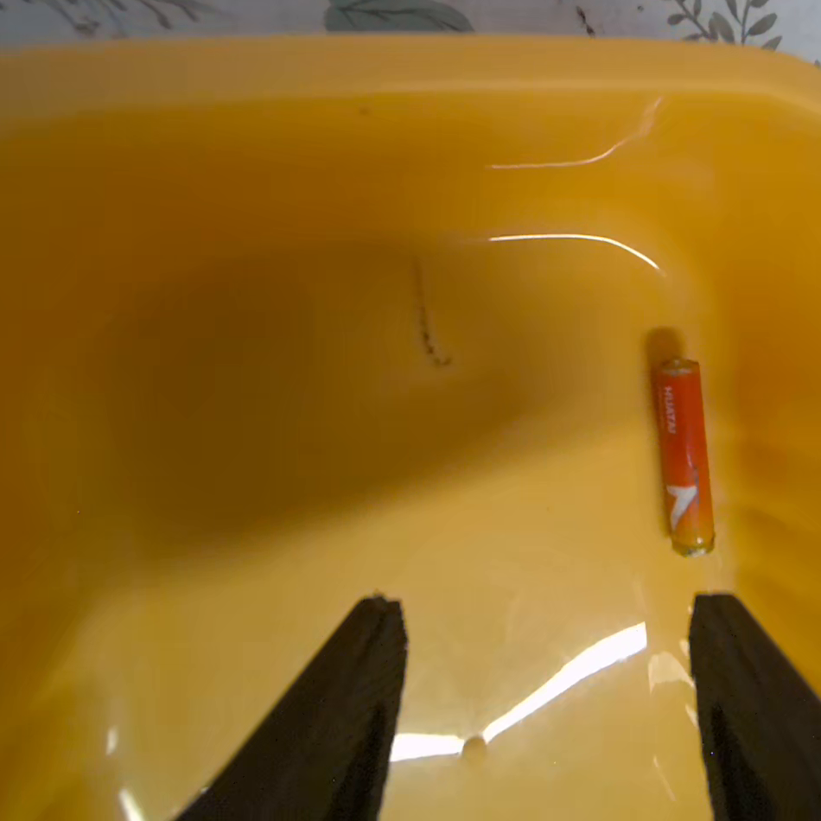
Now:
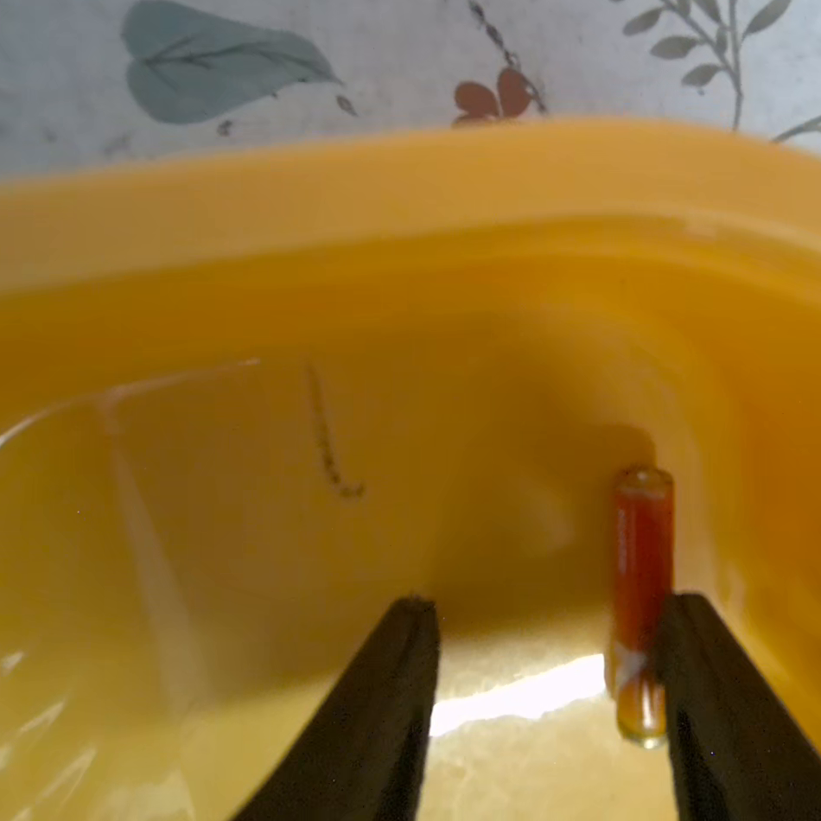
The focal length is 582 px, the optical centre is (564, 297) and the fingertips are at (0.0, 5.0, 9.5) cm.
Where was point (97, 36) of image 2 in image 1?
out of view
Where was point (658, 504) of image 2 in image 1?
[687, 382]
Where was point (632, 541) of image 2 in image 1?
[674, 410]
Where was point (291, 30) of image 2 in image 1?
[450, 4]
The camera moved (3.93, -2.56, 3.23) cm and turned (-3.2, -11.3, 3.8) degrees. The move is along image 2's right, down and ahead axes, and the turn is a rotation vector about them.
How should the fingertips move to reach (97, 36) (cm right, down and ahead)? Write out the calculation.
In image 1: out of view, so can't triangulate
Depth: about 8.9 cm
Right of the camera: about -7.1 cm
Down from the camera: about -3.7 cm
Offset = (right, down, depth) - fingertips = (-7.1, -3.7, 8.9) - (0.0, 5.0, 9.5) = (-7.1, -8.7, -0.6) cm
Between the fingers? no
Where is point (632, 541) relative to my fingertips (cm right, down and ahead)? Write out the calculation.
In image 1: (674, 410)
Lens distortion: small
With the camera's turn undone = (674, 410) rotated by (3.2, 11.3, -3.8) degrees = (804, 370)
Shift in x = 804 - 632 = 172 px
Pixels from centre = 804 - 564 = 240 px
Depth = (focal length * move right - pixels from centre * move ahead) / shift = (582 * 3.93 - 240 * 3.23) / 172 = (2287.26 - 775.2) / 172 = 1512.06 / 172 = 8.8 cm
Right of the camera: about 1.0 cm
Down from the camera: about 3.5 cm
Offset = (right, down, depth) - fingertips = (1.0, 3.5, 8.8) - (0.0, 5.0, 9.5) = (1.0, -1.5, -0.7) cm
Between the fingers? maybe
